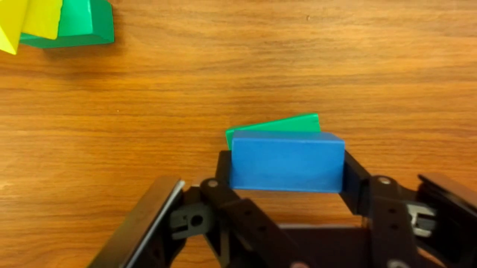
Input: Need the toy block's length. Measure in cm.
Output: It comes to about 6.1 centimeters.
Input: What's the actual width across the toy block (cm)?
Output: It measures about 3.5 centimeters.
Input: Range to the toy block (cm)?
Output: The camera is 15.1 centimeters from the toy block.
